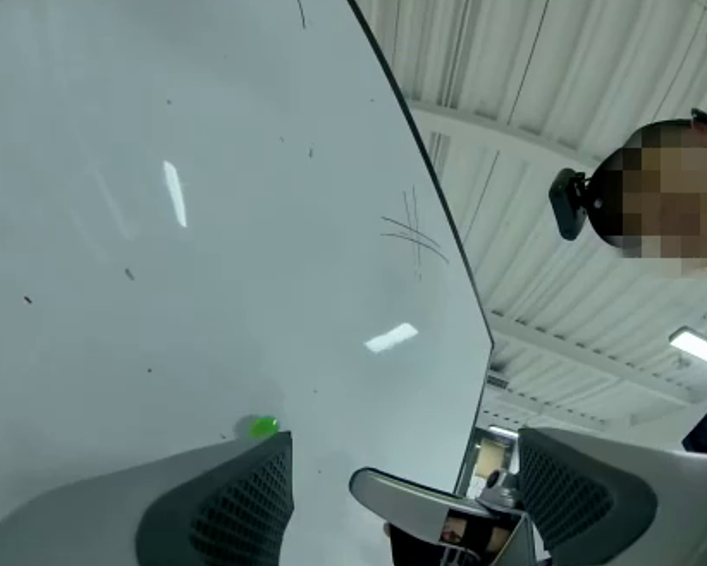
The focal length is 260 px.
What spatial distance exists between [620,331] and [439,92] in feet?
7.201

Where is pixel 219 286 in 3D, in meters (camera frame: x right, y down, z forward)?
(-0.107, 0.001, 0.205)

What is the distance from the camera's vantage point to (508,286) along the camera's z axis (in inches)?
71.05

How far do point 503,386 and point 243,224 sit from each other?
3.463 metres

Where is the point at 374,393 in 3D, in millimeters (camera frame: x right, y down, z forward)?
(23, 145, 324)

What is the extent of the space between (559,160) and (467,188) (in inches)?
23.22

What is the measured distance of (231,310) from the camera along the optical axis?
211mm

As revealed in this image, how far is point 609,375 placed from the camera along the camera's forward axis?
162.0cm

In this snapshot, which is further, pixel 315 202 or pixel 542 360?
pixel 542 360

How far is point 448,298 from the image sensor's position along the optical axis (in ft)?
1.504

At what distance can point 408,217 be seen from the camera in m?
0.365

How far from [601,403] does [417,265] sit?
348.5 centimetres

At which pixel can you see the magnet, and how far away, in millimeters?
[262,427], 220 millimeters

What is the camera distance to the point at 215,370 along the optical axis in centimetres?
20.0

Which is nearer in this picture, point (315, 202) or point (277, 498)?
point (277, 498)

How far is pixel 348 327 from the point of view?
295 millimetres

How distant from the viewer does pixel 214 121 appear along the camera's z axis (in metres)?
0.193

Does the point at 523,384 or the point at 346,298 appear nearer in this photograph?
the point at 346,298
